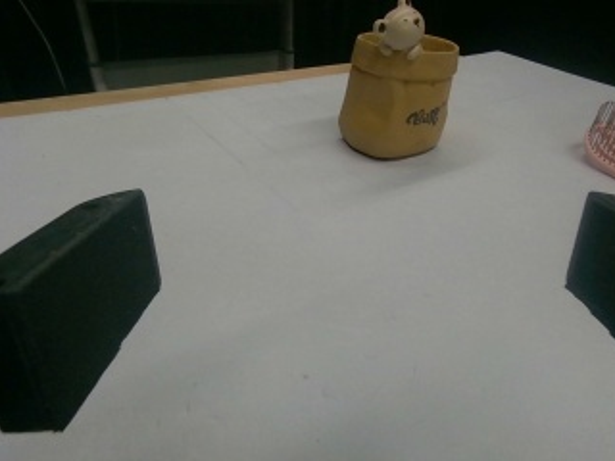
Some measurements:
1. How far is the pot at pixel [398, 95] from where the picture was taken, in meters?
0.284 meters
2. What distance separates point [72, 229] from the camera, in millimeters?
69 millimeters
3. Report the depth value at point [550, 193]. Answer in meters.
0.283 meters
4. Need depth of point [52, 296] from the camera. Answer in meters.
0.060 meters
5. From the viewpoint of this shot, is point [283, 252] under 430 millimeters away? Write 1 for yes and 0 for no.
1
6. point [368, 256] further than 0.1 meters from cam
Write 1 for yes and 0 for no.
1
